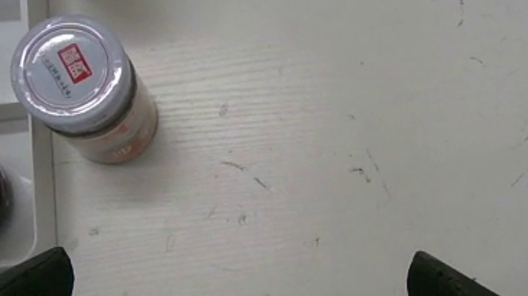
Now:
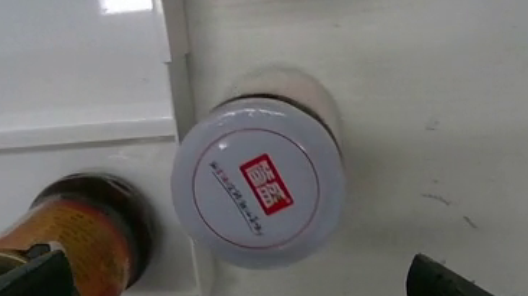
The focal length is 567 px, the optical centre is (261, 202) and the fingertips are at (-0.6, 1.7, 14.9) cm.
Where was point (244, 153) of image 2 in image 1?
[61, 43]
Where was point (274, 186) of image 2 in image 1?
[80, 64]
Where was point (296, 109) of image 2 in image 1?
[98, 24]
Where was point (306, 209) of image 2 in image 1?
[100, 79]
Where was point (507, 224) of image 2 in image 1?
[287, 182]
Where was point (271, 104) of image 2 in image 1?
[82, 19]
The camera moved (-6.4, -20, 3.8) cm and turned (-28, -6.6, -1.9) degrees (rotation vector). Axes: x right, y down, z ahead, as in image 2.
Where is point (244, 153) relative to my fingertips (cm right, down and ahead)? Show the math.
In image 1: (61, 43)
Lens distortion: small
Corrected for the turn = (61, 43) rotated by (28, 6.6, 1.9) degrees = (93, -332)
Shift in y = -332 - 153 = -485 px
Pixels from centre = -332 - 202 = -534 px
Depth = (focal length · move down - pixels from centre · move ahead) / shift = (567 · (-20) - (-534) · 3.8) / (-485) = (-11340 - (-2029.2)) / (-485) = -9310.8 / (-485) = 19.2 cm
Right of the camera = (x - centre x) · depth / focal length = (244 - 261) · 19.2 / 567 = -0.6 cm
Down from the camera = (y - centre y) · depth / focal length = (153 - 202) · 19.2 / 567 = -1.7 cm
Offset = (right, down, depth) - fingertips = (-0.6, -1.7, 19.2) - (-0.6, 1.7, 14.9) = (0.0, -3.4, 4.3) cm
Between the fingers? no
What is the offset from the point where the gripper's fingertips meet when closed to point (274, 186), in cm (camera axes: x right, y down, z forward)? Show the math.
In image 1: (80, 64)
Lens distortion: small
Corrected for the turn = (80, 64) rotated by (28, 6.6, 1.9) degrees = (120, -297)
Shift in y = -297 - 186 = -483 px
Pixels from centre = -297 - 202 = -499 px
Depth = (focal length · move down - pixels from centre · move ahead) / shift = (567 · (-20) - (-499) · 3.8) / (-483) = (-11340 - (-1896.2)) / (-483) = -9443.8 / (-483) = 19.6 cm
Right of the camera = (x - centre x) · depth / focal length = (274 - 261) · 19.6 / 567 = 0.4 cm
Down from the camera = (y - centre y) · depth / focal length = (186 - 202) · 19.6 / 567 = -0.6 cm
Offset = (right, down, depth) - fingertips = (0.4, -0.6, 19.6) - (-0.6, 1.7, 14.9) = (1.0, -2.3, 4.7) cm
Between the fingers? no
